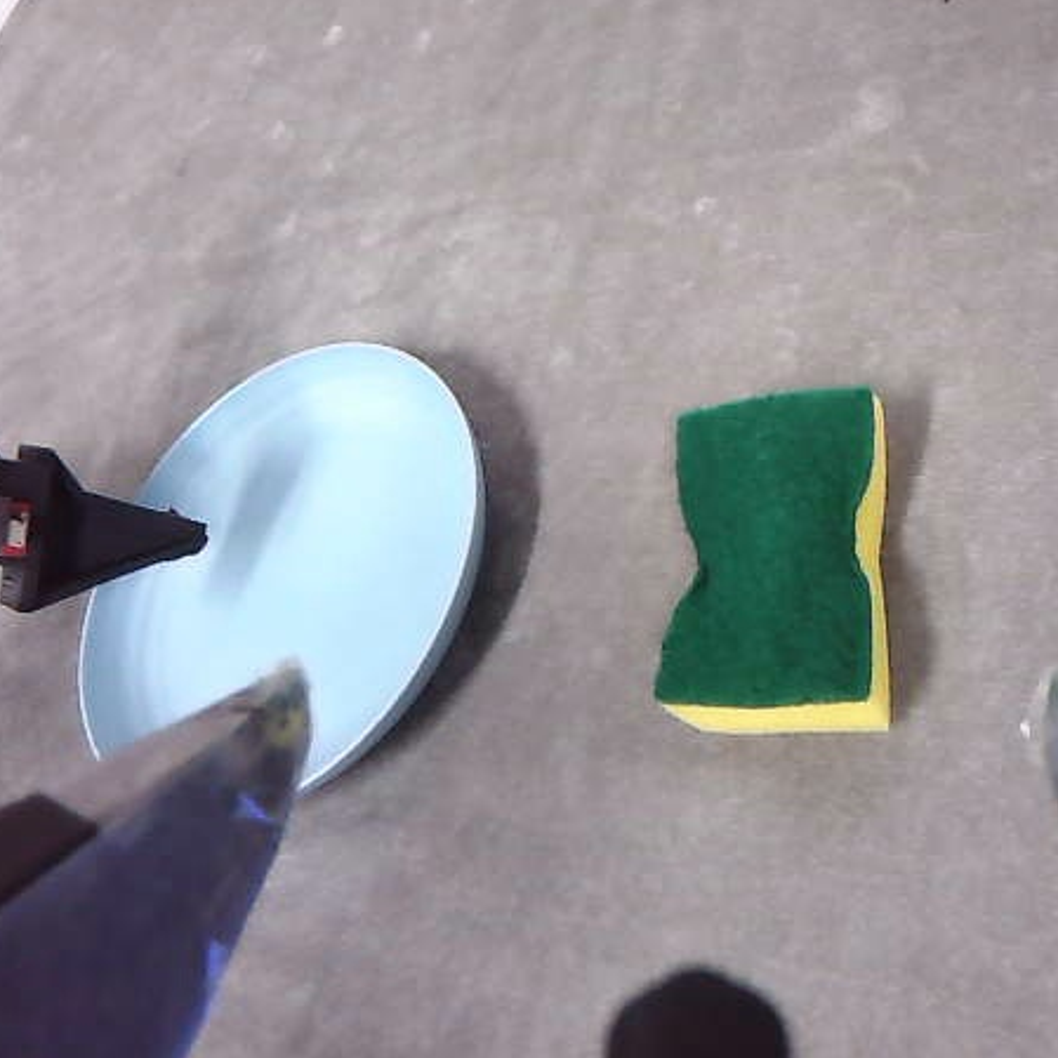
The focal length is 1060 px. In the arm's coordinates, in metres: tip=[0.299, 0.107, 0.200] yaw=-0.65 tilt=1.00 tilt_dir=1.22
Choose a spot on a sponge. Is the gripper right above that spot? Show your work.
Sponge: pixel (778, 561)
Spot straight below the gripper: (966, 943)
Gap right in the image ≈ -0.033 m
Gap up in the image ≈ 0.099 m
Image right, in the arm's axes = (cos(yaw), sin(yaw)) = (cos(-0.65), sin(-0.65)) = (0.796, -0.605)
Image up, in the arm's axes = (-sin(yaw), cos(yaw)) = (0.605, 0.796)
Move = gap right × image right + gap up × image up = -0.033 × (0.796, -0.605) + 0.099 × (0.605, 0.796) = (0.034, 0.099) m
New position = tip + move = (0.299, 0.107) + (0.034, 0.099) = (0.333, 0.206) m
Distance to move = √(0.034² + 0.099²) = 0.105 m
Lined up (within 0.02 m)? 0.105 ≥ 0.02, so no
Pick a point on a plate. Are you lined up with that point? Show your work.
Plate: pixel (295, 566)
Spot straight below the gripper: (966, 943)
Gap right in the image ≈ -0.250 m
Gap up in the image ≈ 0.158 m
Image right, in the arm's axes = (cos(yaw), sin(yaw)) = (cos(-0.65), sin(-0.65)) = (0.796, -0.605)
Image up, in the arm's axes = (-sin(yaw), cos(yaw)) = (0.605, 0.796)
Move = gap right × image right + gap up × image up = -0.250 × (0.796, -0.605) + 0.158 × (0.605, 0.796) = (-0.103, 0.277) m
New position = tip + move = (0.299, 0.107) + (-0.103, 0.277) = (0.196, 0.384) m
Distance to move = √((-0.103)² + 0.277²) = 0.296 m
Lined up (within 0.02 m)? 0.296 ≥ 0.02, so no
